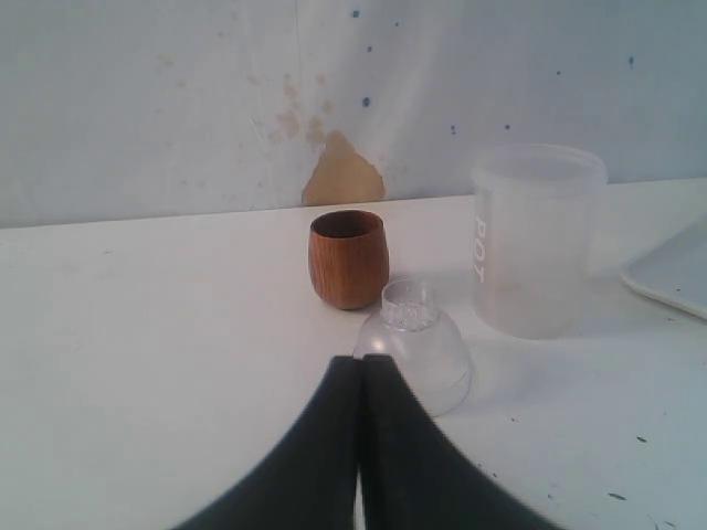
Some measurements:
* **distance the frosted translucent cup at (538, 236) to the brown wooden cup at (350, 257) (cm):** 15.5
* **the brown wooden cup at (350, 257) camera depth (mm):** 472
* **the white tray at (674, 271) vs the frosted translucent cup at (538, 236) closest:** frosted translucent cup
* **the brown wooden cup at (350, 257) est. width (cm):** 7.3
